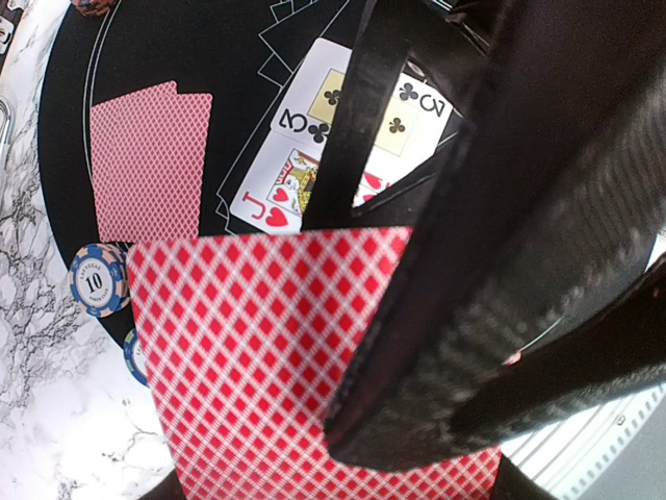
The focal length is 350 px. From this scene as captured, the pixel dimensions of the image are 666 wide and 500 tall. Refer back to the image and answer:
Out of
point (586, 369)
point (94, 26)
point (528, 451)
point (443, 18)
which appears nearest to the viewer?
point (586, 369)

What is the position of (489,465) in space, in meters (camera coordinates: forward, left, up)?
(0.056, -0.029, -0.040)

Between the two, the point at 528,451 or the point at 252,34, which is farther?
the point at 528,451

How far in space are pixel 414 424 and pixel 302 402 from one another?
22mm

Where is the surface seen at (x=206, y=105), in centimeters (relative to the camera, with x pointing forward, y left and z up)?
(17.7, 7.5, 8.6)

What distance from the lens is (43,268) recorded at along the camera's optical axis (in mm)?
183

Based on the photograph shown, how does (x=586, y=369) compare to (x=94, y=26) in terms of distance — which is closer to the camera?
(x=586, y=369)

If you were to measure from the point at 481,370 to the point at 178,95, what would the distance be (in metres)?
0.21

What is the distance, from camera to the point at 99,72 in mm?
170

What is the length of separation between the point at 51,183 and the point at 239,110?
0.14 metres

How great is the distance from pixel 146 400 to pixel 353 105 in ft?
0.72

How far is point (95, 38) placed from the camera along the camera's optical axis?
0.545 ft

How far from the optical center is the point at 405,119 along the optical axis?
0.18 m

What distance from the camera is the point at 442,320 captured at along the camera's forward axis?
0.091 ft

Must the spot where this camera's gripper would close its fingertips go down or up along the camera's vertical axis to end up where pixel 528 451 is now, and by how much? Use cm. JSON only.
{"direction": "down", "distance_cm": 9.8}

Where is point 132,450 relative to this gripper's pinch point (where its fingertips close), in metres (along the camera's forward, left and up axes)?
(0.108, 0.153, -0.089)

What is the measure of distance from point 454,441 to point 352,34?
0.675 feet

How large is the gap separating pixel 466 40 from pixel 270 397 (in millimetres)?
97

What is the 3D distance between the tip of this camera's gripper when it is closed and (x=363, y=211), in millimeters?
67

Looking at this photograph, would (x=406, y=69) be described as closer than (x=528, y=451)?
Yes

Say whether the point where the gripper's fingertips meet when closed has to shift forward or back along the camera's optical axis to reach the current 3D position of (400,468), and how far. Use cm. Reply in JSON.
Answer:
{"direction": "back", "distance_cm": 4.7}

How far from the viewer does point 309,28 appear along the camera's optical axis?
0.576ft

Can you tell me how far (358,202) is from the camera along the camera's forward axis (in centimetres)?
18.8

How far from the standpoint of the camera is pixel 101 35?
0.17 m

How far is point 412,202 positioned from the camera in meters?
0.10

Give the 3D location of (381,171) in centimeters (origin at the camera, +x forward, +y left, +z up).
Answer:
(18.7, -2.3, 4.7)

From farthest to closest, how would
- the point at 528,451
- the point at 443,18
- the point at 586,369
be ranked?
the point at 528,451 → the point at 443,18 → the point at 586,369
